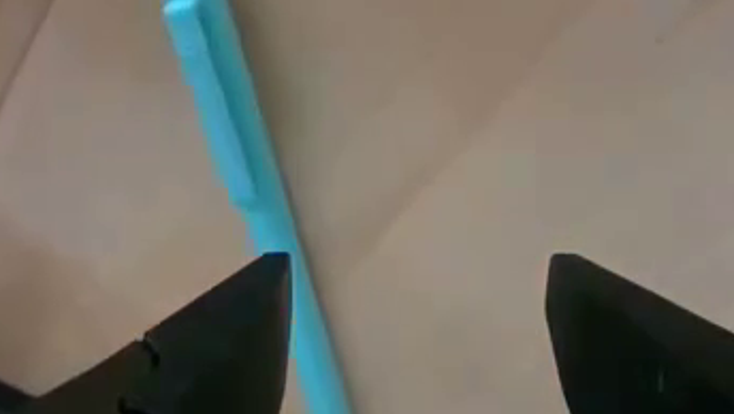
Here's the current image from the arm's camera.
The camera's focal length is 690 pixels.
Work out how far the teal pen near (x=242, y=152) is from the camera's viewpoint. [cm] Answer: 12.5 cm.
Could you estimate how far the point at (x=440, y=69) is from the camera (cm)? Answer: 13.0 cm.
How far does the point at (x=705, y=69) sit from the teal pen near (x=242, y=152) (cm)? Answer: 9.1 cm.
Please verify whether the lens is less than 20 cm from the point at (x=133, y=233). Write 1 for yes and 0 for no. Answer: 1
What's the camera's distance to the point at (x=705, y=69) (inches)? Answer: 5.3 in.
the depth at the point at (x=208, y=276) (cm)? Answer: 15.0 cm.
